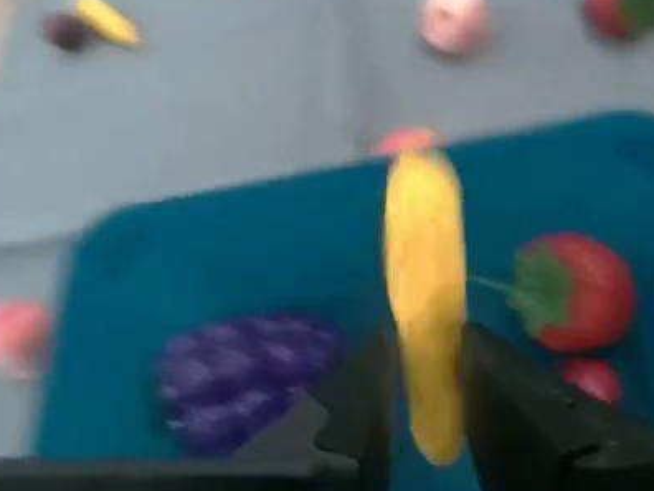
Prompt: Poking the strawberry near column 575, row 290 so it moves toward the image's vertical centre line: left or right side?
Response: right

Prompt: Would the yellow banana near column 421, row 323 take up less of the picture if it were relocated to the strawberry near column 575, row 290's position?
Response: yes

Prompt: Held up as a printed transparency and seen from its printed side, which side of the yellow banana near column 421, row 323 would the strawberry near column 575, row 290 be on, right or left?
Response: right

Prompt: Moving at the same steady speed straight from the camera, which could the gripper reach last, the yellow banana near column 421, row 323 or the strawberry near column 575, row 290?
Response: the strawberry

